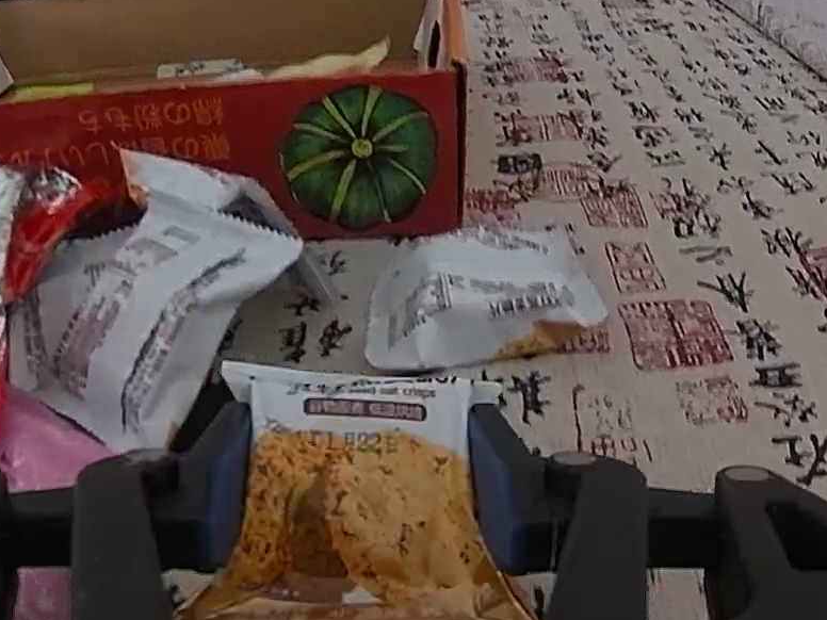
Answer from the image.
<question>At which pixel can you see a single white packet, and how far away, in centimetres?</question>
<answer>(483, 304), 23.7 cm</answer>
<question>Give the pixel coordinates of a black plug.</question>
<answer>This photo doesn't show any black plug.</answer>
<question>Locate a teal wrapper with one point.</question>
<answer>The camera can't see the teal wrapper from here.</answer>
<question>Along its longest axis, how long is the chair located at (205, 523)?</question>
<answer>I can't spot any chair.</answer>
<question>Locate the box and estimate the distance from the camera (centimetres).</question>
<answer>(150, 137), 29.0 cm</answer>
